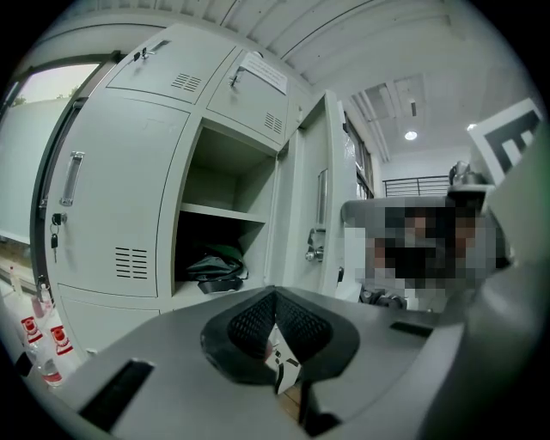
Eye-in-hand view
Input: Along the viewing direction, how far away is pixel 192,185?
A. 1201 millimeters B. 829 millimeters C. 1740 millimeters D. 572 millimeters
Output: D
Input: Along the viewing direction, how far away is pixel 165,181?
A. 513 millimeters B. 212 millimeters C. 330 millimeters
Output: B
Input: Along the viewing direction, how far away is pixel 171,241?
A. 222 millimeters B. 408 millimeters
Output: A
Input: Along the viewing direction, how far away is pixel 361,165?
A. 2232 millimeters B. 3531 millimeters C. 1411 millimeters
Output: B
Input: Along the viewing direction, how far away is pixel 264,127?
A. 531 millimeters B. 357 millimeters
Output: B
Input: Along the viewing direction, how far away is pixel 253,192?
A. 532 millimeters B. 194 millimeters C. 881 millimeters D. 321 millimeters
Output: A
